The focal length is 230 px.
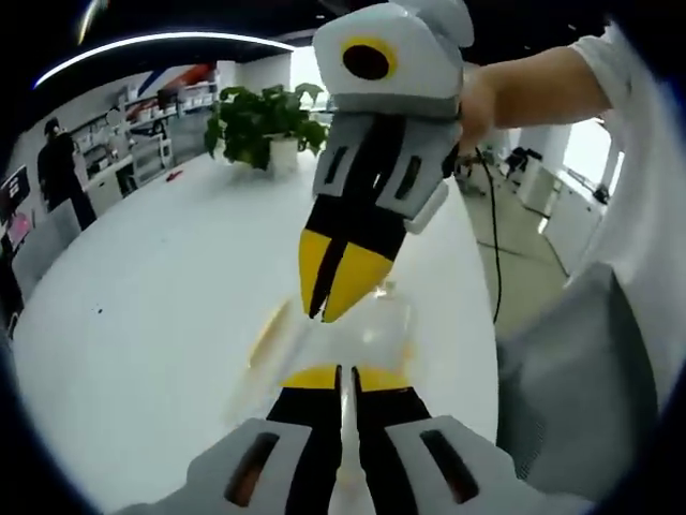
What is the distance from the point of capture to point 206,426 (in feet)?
0.472

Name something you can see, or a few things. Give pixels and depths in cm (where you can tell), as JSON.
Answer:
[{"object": "clear container", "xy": [354, 327]}, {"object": "potted plant", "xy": [263, 123], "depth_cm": 45.8}, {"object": "white table", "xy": [161, 290], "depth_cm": 26.5}]

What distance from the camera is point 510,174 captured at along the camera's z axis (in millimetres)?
3056

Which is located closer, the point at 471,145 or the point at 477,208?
the point at 471,145

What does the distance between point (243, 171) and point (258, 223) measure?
0.373 metres

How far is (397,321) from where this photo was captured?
265 millimetres

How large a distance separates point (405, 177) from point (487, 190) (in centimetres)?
361.2

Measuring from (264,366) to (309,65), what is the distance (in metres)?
6.010

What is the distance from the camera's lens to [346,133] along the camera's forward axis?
0.431ft

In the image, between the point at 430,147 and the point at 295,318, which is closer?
the point at 430,147

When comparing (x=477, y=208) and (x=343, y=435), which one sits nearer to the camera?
(x=343, y=435)

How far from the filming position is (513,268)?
62.08 inches

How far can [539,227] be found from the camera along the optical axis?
87.06 inches

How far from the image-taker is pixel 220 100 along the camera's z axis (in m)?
0.464

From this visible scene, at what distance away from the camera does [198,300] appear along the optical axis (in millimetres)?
263

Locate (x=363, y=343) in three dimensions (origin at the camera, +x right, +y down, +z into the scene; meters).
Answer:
(0.016, 0.095, 0.240)

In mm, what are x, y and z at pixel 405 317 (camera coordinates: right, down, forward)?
(71, 73, 271)

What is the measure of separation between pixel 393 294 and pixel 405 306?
0.94 inches
